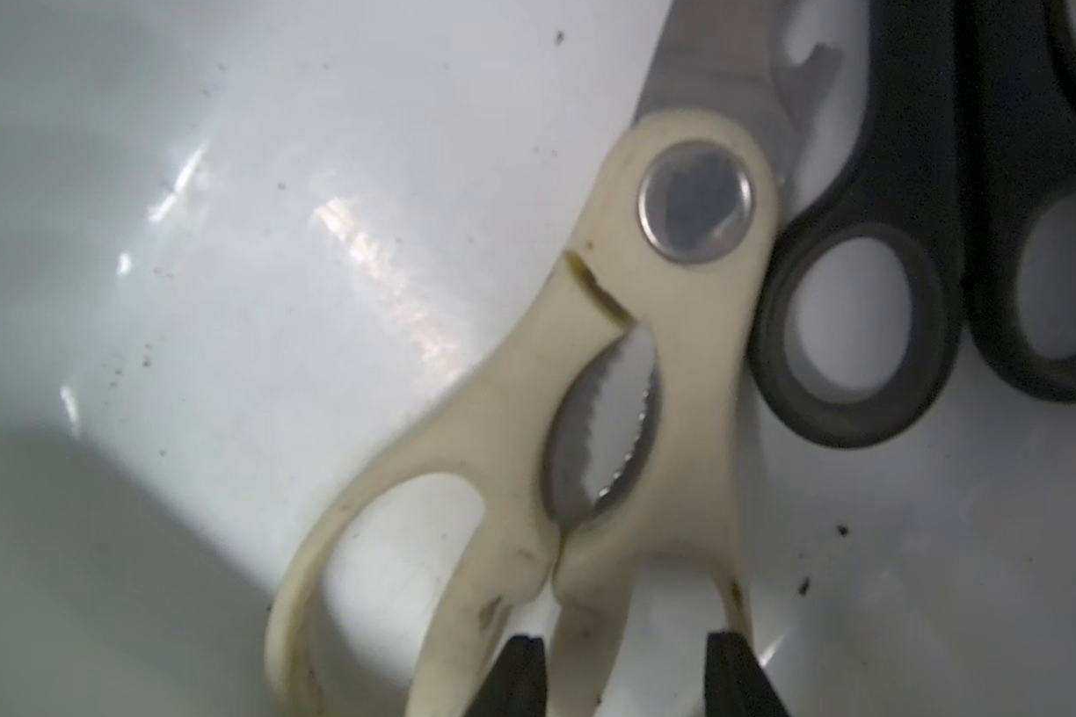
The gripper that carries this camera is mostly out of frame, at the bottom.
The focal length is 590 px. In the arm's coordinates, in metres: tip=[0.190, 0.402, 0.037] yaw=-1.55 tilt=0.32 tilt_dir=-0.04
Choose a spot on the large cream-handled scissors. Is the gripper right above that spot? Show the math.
Large cream-handled scissors: at (690, 210)
Spot straight below the gripper: (623, 658)
Offset right in the image ~ 0.008 m
Offset up in the image ~ 0.070 m
Image right, in the arm's axes = (cos(yaw), sin(yaw)) = (cos(-1.55), sin(-1.55)) = (0.021, -1.000)
Image up, in the arm's axes = (-sin(yaw), cos(yaw)) = (1.000, 0.021)
Move = offset right * image right + offset up * image up = 0.008 * (0.021, -1.000) + 0.070 * (1.000, 0.021) = (0.070, -0.007) m
New position = tip + move = (0.190, 0.402) + (0.070, -0.007) = (0.260, 0.395) m
Length of the move = sqrt(0.070**2 + (-0.007)**2) = 0.070 m
Lined up (within 0.02 m)? 0.070 >= 0.02, so no
